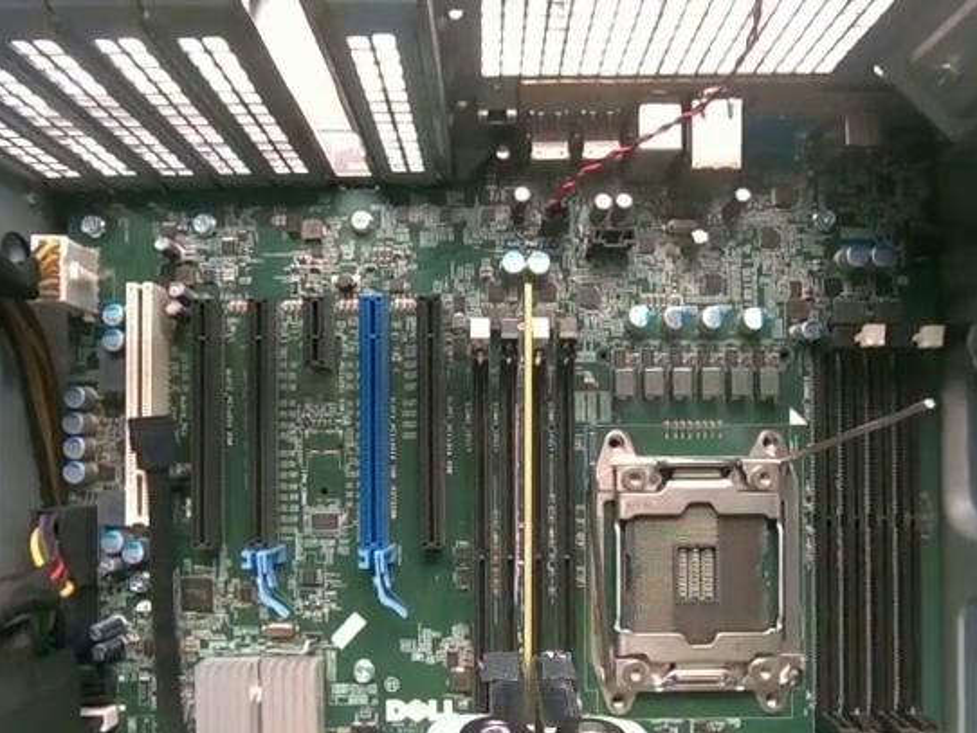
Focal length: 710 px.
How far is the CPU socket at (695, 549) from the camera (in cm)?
25.4
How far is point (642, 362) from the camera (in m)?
0.26
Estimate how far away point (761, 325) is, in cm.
25.9
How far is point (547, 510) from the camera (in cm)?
25.6
